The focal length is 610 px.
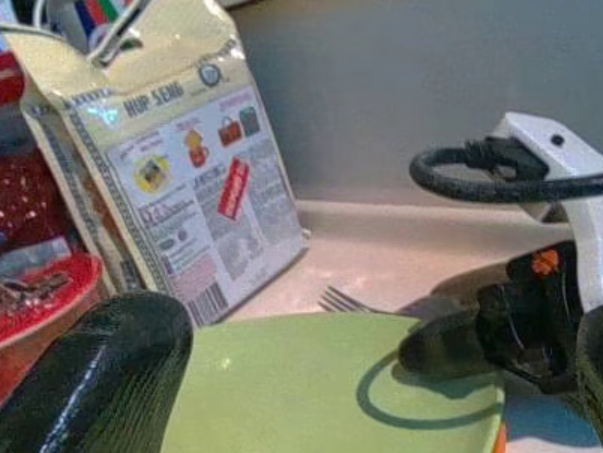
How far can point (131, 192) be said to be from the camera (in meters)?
0.394

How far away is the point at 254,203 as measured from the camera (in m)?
0.462

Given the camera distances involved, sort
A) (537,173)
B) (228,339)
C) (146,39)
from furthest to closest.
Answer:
(146,39), (228,339), (537,173)

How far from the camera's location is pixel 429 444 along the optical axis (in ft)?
0.824

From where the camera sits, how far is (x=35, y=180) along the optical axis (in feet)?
1.436

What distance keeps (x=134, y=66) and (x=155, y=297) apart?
366 millimetres

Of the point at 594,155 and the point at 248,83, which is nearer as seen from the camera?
the point at 594,155

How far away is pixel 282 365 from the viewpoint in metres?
0.347

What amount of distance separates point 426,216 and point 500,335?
21.0 centimetres

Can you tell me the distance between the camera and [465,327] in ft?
0.825

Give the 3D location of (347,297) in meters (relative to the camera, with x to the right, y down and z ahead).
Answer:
(0.032, 0.050, 0.422)

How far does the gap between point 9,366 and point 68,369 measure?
299mm

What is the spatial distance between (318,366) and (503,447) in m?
0.122

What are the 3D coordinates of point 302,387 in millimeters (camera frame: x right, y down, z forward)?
(0, 87, 324)

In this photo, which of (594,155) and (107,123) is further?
(107,123)

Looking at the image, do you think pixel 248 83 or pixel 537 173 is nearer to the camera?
pixel 537 173

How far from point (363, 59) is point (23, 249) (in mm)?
268

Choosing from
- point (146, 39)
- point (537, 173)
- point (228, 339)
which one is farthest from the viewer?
point (146, 39)

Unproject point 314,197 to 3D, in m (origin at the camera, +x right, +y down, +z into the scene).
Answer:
(0.011, -0.024, 0.525)

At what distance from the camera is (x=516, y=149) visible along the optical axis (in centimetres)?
23.4

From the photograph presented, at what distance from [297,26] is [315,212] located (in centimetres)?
15.0

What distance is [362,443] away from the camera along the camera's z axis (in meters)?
0.270

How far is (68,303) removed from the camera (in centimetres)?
34.6
